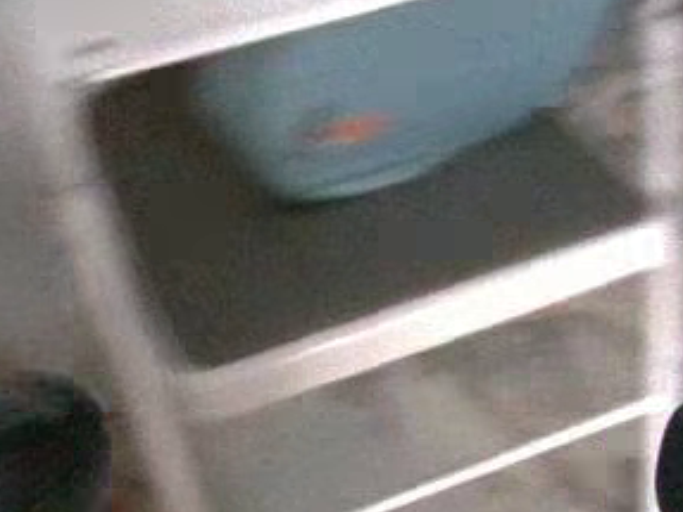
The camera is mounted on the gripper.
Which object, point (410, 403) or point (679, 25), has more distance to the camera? point (410, 403)
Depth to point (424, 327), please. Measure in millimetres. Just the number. 616
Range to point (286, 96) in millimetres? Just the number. 560
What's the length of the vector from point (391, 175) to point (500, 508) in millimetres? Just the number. 412
